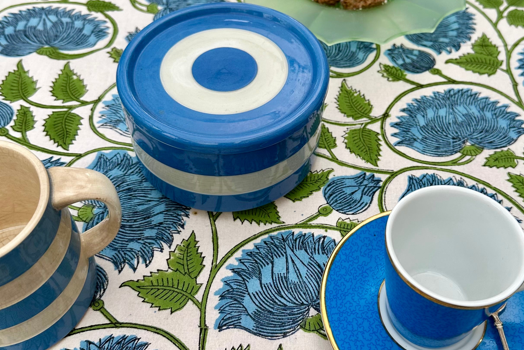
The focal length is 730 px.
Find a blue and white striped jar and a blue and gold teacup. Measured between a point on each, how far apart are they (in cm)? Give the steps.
Blue and white striped jar: pixel (223, 104), depth ≈ 42.5 cm
Blue and gold teacup: pixel (455, 269), depth ≈ 40.4 cm
Offset across the image ≈ 15.9 cm
Depth offset = 42.5 - 40.4 = 2.1 cm
Distance = √(offset across the image² + depth offset²) = √(15.9² + 2.1²) = 16.0 cm
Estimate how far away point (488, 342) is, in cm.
38.3
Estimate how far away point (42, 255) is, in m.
0.352
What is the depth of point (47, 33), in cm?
56.1
